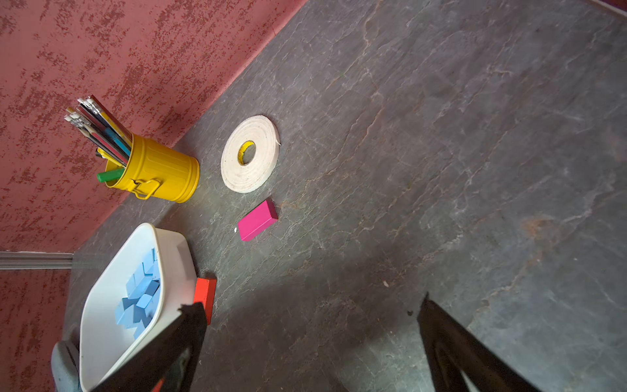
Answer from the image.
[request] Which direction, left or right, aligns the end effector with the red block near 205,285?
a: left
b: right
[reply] a
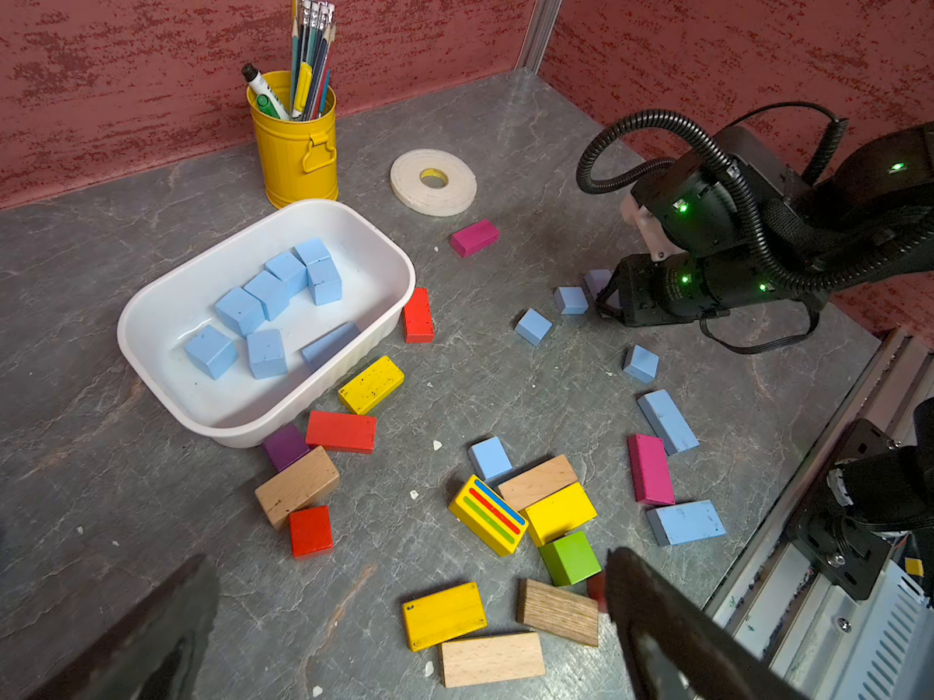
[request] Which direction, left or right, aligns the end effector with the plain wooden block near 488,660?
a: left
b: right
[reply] b
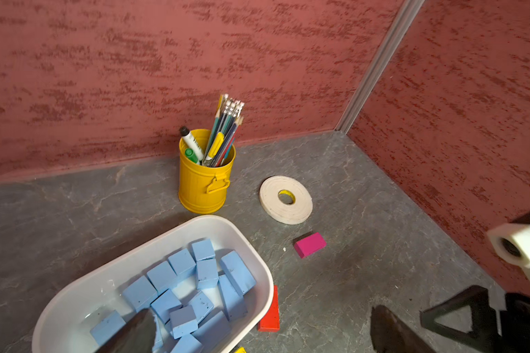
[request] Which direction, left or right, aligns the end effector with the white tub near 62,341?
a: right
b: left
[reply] b
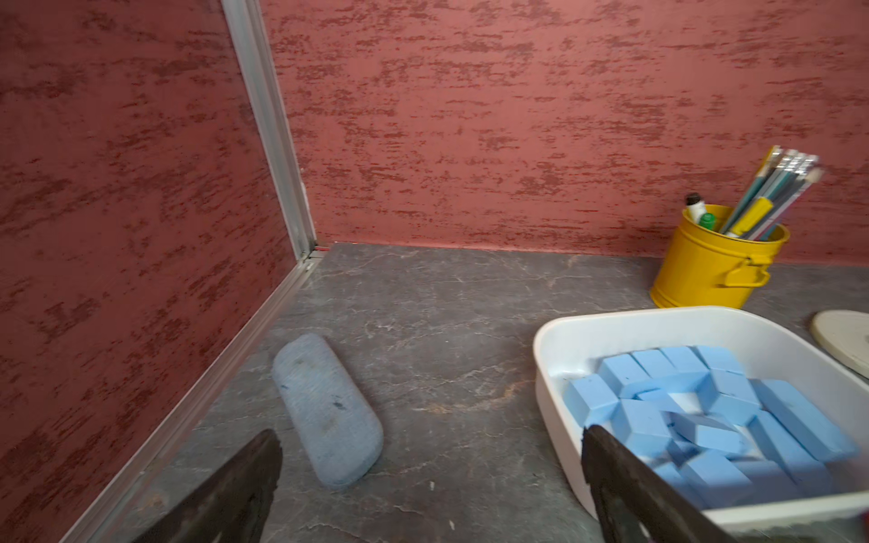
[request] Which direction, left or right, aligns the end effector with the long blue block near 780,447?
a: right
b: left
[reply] a
